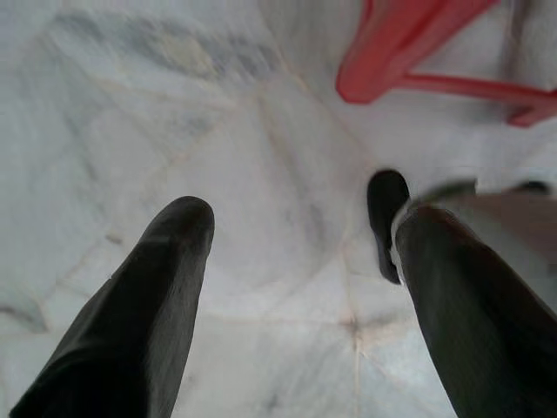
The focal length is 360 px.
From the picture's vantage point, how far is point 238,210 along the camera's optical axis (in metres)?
0.61

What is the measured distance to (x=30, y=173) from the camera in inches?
24.97

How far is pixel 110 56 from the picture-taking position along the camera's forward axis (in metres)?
0.59

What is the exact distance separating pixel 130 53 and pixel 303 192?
0.37 metres

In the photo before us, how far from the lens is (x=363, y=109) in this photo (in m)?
0.58

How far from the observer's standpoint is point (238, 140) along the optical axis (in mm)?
594

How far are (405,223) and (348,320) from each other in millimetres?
565

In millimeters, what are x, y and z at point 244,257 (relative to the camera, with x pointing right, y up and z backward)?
(-64, -87, -623)

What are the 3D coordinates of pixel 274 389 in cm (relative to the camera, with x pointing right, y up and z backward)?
(-1.0, -33.4, -64.5)

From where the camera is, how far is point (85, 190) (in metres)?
0.63

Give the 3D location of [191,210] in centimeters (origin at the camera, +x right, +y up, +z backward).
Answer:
(-2.4, -0.1, -9.6)

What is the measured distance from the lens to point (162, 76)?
1.934 feet

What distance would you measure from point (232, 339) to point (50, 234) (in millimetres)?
384

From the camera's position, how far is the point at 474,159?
576mm

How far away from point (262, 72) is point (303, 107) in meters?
0.09

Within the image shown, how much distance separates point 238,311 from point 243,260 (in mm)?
94

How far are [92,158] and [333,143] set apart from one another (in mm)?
422

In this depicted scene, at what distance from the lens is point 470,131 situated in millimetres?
570
